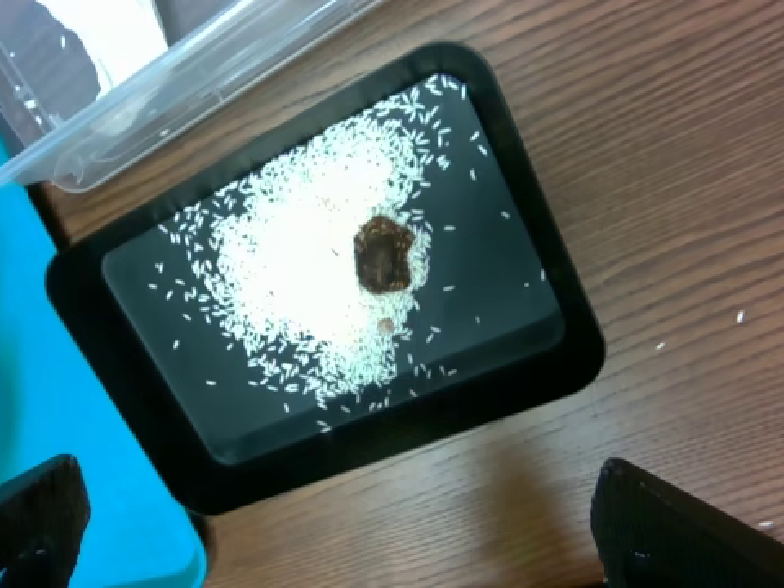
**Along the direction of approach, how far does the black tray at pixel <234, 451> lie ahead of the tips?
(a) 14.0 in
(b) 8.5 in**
(b) 8.5 in

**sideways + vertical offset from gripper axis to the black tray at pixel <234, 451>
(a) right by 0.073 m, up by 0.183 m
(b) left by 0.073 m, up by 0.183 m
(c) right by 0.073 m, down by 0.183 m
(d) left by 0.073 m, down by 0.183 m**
(d) left by 0.073 m, down by 0.183 m

